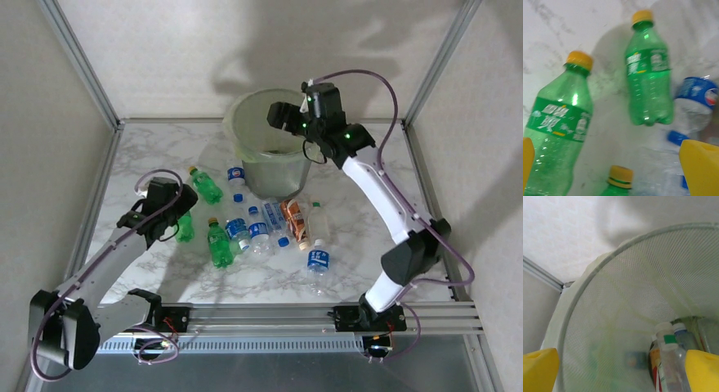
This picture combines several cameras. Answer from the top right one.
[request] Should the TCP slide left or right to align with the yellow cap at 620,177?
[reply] Right
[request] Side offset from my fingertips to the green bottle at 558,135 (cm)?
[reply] 4.3 cm to the left
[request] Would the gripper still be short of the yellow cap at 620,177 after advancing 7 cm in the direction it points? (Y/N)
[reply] N
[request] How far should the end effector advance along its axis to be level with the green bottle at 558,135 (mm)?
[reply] 38 mm
